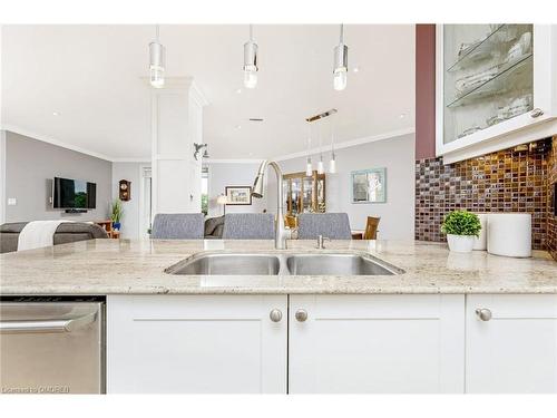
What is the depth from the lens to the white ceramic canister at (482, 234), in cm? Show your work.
Edge pixels: (483, 213), (479, 250)
Actual span across the line of sight ≈ 17.0 cm
Apparent span = √((483 - 479)² + (250 - 213)²) = 37 px
Focal length ≈ 300 px
Distance = focal length × actual span / apparent span = 300 × 17.0 / 37 = 137.8 cm
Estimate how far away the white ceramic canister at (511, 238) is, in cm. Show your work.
Edge pixels: (486, 235), (531, 235)
Actual span across the line of sight ≈ 17.7 cm
Apparent span = 531 - 486 = 45 px
Distance = focal length × actual span / apparent span = 300 × 17.7 / 45 = 118.0 cm
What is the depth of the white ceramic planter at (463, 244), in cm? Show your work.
Edge pixels: (447, 241), (475, 243)
Actual span across the line of sight ≈ 12.4 cm
Apparent span = √((475 - 447)² + (243 - 241)²) = 28 px
Distance = focal length × actual span / apparent span = 300 × 12.4 / 28 = 132.9 cm
